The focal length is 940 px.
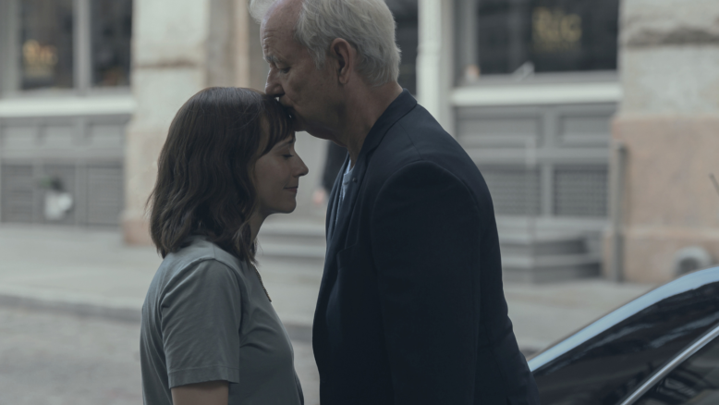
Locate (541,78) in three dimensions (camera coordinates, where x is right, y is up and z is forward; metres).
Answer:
(2.25, 1.54, 11.67)

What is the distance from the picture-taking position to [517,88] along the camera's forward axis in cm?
1172

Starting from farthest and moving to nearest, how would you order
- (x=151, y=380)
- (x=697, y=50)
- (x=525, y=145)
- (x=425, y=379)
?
(x=525, y=145) > (x=697, y=50) > (x=151, y=380) > (x=425, y=379)

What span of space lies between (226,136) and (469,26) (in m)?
10.8

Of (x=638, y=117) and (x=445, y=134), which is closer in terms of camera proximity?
(x=445, y=134)

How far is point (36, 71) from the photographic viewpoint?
52.0ft

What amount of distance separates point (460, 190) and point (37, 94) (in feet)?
50.0

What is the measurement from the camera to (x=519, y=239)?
1034 cm

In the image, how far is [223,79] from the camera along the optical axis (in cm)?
1299

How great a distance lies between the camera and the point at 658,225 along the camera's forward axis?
9.70m

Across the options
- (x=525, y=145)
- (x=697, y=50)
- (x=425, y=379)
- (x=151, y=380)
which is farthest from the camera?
(x=525, y=145)

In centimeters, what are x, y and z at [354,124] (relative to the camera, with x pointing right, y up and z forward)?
(-1, 16, 187)

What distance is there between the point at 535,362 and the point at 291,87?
1039mm

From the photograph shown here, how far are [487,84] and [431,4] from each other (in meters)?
1.28

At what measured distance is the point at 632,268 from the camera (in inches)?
388

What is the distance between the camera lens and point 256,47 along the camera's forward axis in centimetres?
1304

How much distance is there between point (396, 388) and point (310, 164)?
1208cm

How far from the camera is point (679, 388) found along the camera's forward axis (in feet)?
6.98

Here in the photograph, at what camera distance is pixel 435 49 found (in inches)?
477

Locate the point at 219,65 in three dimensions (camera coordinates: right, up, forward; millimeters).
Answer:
(-1936, 1898, 12912)

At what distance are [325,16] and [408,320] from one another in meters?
0.59

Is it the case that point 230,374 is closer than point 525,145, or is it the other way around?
point 230,374

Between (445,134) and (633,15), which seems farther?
(633,15)
